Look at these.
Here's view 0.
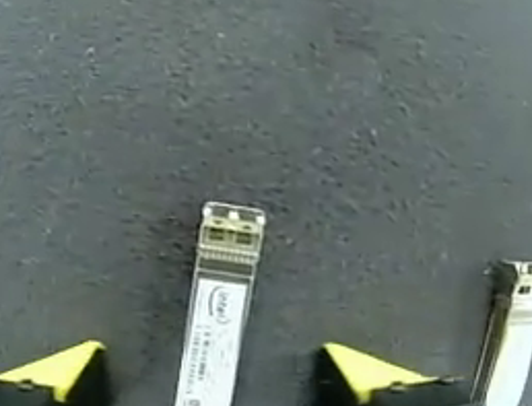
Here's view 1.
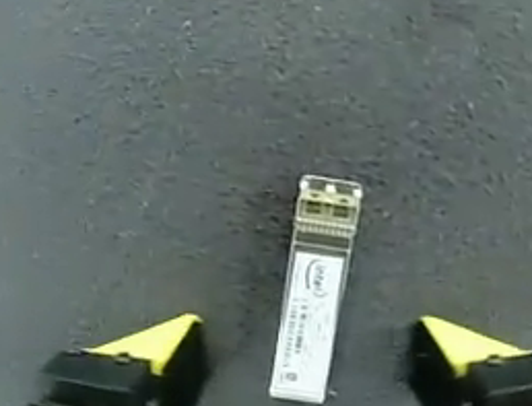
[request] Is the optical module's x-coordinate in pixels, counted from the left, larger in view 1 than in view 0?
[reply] yes
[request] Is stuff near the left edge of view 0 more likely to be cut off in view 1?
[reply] no
